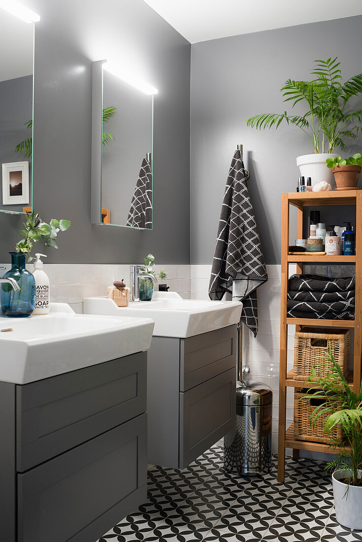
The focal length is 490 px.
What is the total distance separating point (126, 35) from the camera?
2598 mm

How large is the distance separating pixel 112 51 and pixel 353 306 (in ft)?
5.91

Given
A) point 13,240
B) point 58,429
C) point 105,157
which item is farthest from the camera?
point 105,157

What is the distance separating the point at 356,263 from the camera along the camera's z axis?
2.58m

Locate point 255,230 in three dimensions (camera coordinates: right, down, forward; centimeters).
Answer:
(46, -25, 303)

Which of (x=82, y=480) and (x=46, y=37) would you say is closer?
(x=82, y=480)

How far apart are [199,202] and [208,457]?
64.8 inches

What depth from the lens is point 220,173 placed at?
329cm

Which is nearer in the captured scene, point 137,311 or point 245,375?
point 137,311

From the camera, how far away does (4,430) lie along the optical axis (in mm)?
1155

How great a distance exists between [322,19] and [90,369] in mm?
2663

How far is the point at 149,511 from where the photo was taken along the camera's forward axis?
2.31 m

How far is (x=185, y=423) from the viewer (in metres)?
2.01

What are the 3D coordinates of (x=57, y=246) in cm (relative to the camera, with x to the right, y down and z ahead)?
(-52, -10, 207)

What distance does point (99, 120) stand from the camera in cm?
229

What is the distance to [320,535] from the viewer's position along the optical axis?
213cm

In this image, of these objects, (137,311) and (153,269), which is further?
(153,269)

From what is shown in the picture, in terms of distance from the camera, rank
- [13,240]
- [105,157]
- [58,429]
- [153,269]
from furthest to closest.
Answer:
[153,269] > [105,157] > [13,240] > [58,429]

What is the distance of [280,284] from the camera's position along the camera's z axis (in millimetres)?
3125

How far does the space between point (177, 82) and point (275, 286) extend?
1.47 meters

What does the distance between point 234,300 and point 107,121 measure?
1320 mm

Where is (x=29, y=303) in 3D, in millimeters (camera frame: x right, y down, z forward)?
(-525, 112, 1710)

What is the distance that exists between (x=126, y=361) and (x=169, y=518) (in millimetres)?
1106
